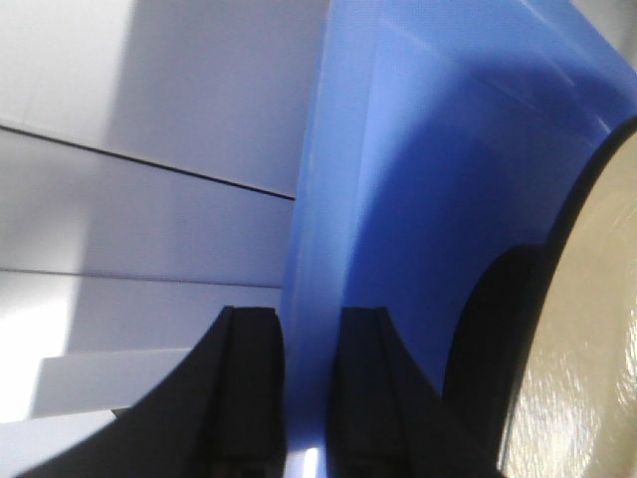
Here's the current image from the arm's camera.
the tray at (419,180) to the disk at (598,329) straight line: 10.3 centimetres
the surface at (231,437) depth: 6.8 centimetres
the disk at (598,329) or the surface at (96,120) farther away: the disk at (598,329)
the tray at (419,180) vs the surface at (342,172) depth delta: 8.3 centimetres
